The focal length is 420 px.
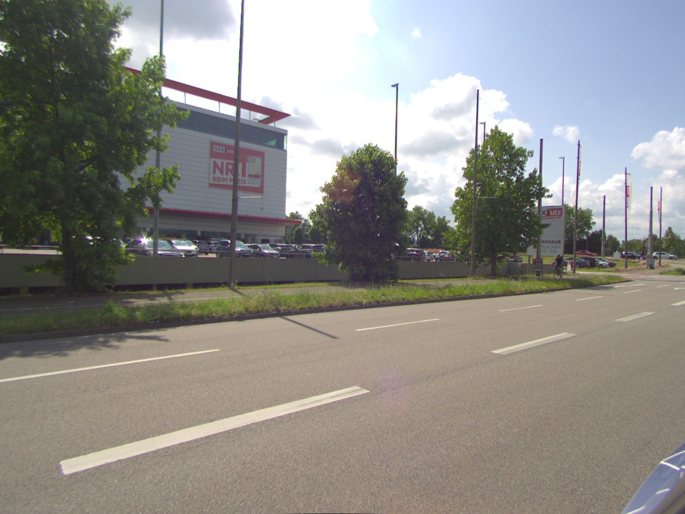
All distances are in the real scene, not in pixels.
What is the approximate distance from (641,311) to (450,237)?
18196 millimetres

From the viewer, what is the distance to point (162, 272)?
20029 millimetres

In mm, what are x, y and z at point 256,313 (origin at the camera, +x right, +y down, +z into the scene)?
(-2126, 1345, 10438)

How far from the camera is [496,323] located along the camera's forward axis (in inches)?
394

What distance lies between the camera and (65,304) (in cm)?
1071

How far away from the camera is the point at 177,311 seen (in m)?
9.29

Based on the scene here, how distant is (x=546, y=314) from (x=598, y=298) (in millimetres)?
6646

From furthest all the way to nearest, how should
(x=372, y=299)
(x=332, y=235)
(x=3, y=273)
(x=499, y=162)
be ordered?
(x=499, y=162)
(x=332, y=235)
(x=3, y=273)
(x=372, y=299)

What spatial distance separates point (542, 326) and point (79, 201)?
1188 cm

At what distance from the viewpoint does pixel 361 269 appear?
2012 centimetres

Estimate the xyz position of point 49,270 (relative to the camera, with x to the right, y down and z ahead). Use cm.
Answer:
(-995, 43, 1420)

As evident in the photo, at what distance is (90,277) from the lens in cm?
1274

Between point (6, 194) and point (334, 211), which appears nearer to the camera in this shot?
point (6, 194)

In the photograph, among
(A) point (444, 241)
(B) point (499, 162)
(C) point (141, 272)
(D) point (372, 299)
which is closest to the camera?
(D) point (372, 299)

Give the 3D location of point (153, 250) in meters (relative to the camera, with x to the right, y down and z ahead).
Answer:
(-9.02, -0.30, 20.06)

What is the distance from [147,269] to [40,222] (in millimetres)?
6753

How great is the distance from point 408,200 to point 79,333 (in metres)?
15.3

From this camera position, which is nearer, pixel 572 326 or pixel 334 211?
pixel 572 326

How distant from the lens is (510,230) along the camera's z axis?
28003 mm

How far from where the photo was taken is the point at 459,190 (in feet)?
94.9

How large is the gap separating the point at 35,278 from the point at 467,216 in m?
24.6

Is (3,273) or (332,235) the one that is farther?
(332,235)

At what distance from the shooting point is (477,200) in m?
26.4
